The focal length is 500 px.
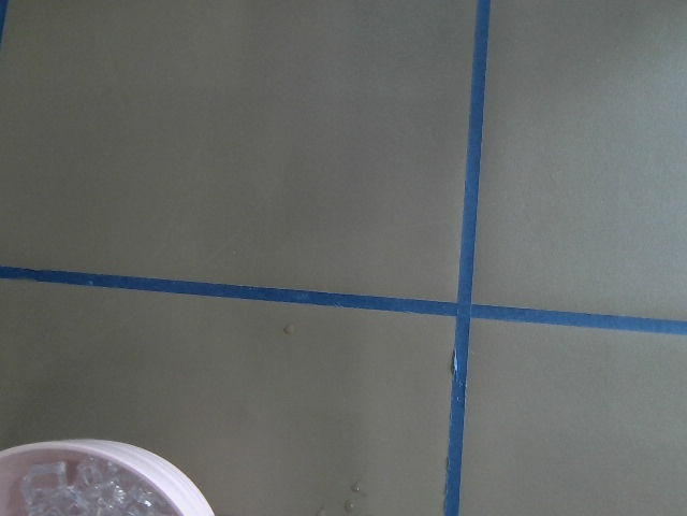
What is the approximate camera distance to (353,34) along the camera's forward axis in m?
0.40

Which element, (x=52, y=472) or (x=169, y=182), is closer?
(x=52, y=472)

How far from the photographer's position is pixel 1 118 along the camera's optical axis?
0.41 metres

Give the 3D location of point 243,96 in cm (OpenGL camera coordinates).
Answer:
(-8.1, 12.8, -39.6)

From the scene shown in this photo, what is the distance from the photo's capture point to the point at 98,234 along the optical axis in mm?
395

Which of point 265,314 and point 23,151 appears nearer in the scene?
point 265,314

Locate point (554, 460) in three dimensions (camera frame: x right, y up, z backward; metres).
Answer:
(0.150, -0.146, -0.354)

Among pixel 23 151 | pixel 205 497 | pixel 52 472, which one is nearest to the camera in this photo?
pixel 52 472

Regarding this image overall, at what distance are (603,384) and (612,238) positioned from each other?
4.19 inches

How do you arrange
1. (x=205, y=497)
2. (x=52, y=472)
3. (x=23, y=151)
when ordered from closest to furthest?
(x=52, y=472) → (x=205, y=497) → (x=23, y=151)

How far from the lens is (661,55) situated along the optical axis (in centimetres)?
37.5

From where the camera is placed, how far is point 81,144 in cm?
40.3

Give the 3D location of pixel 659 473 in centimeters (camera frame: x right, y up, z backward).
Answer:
(22.2, -15.3, -34.9)

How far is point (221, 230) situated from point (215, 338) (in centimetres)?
8.3

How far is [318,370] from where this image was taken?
14.65 inches

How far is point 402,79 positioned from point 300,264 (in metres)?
0.17

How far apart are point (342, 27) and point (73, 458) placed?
1.227 feet

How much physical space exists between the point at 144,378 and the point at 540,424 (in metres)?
0.30

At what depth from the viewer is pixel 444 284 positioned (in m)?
0.37

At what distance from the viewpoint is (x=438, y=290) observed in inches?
14.61

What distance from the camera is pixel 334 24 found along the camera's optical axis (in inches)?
15.62

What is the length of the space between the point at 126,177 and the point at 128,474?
221mm
